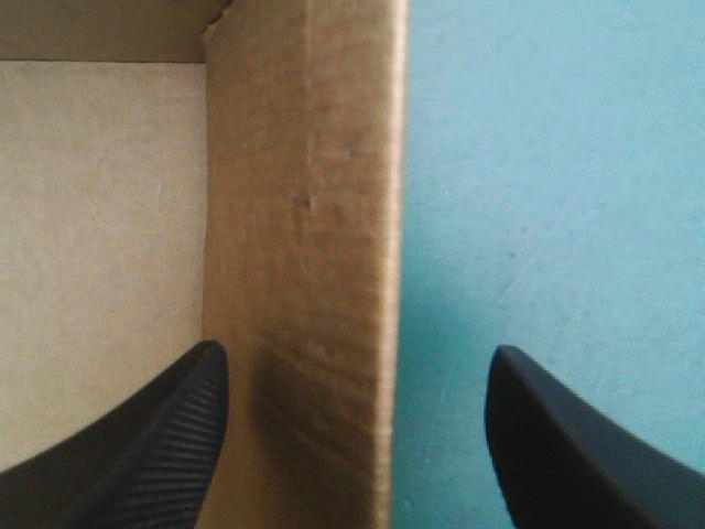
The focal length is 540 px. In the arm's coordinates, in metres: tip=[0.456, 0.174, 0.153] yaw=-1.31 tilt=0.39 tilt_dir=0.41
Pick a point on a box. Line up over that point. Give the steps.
Box: at (190, 201)
Where the gripper would land: (357, 382)
Gap right in the picture ≈ -0.059 m
Gap up in the picture ≈ 0.045 m
Picture right, in the arm's axes = (cos(yaw), sin(yaw)) = (cos(-1.31), sin(-1.31)) = (0.258, -0.966)
Picture up, in the arm's axes = (-sin(yaw), cos(yaw)) = (0.966, 0.258)
Move = gap right × picture right + gap up × picture up = -0.059 × (0.258, -0.966) + 0.045 × (0.966, 0.258) = (0.028, 0.069) m
New position = tip + move = (0.456, 0.174) + (0.028, 0.069) = (0.484, 0.243) m
Distance to move = √(0.028² + 0.069²) = 0.074 m
Lined up already (within 0.02 m)? 0.074 ≥ 0.02, so no
